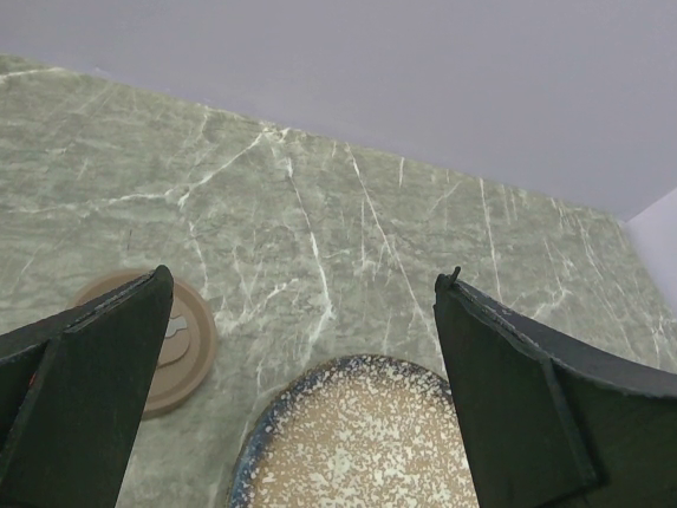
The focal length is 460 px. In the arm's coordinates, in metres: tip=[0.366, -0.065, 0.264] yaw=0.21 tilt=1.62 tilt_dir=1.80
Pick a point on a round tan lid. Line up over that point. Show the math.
Round tan lid: at (174, 344)
Going straight down, the gripper lands at: (162, 472)
Offset right in the picture ≈ -0.015 m, after correcting for the viewing angle (in raw pixels, the point is right of the landing spot)
Offset up in the picture ≈ 0.084 m
Picture right, in the arm's axes = (cos(yaw), sin(yaw)) = (cos(0.21), sin(0.21)) = (0.978, 0.208)
Picture up, in the arm's axes = (-sin(yaw), cos(yaw)) = (-0.208, 0.978)
Move = offset right × picture right + offset up × picture up = -0.015 × (0.978, 0.208) + 0.084 × (-0.208, 0.978) = (-0.032, 0.079) m
Target = tip + move = (0.366, -0.065) + (-0.032, 0.079) = (0.334, 0.014) m
Distance to move = √((-0.032)² + 0.079²) = 0.085 m
Already lined up (within 0.02 m)? 0.085 ≥ 0.02, so no
